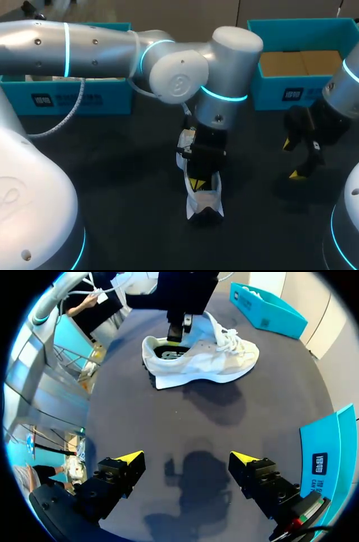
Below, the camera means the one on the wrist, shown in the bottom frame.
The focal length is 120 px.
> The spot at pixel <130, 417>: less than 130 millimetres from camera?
no
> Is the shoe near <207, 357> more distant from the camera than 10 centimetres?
yes
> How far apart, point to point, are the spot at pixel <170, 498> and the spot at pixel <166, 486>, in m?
approximately 0.029 metres
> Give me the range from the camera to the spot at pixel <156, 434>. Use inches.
approximately 10.0 inches
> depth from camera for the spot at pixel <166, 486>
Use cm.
approximately 21.5 centimetres
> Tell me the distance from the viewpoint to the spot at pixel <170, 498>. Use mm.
approximately 206 millimetres
